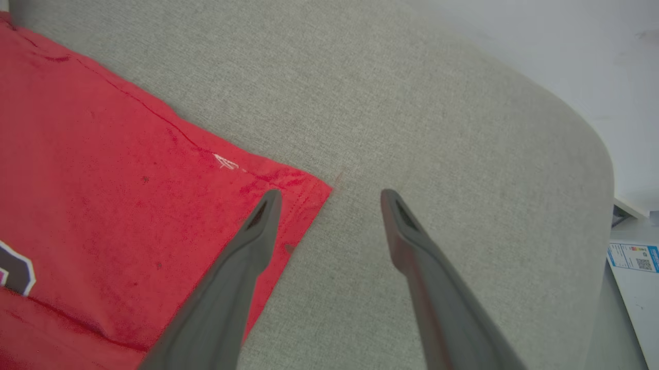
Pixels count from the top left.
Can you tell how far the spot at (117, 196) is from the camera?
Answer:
About 170 millimeters.
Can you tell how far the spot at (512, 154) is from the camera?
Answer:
About 238 millimeters.
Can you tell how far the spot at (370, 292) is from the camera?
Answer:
About 191 millimeters.
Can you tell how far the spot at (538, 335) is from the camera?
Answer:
About 213 millimeters.
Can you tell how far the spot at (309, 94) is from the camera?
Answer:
About 208 millimeters.
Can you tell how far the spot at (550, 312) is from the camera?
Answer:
About 219 millimeters.
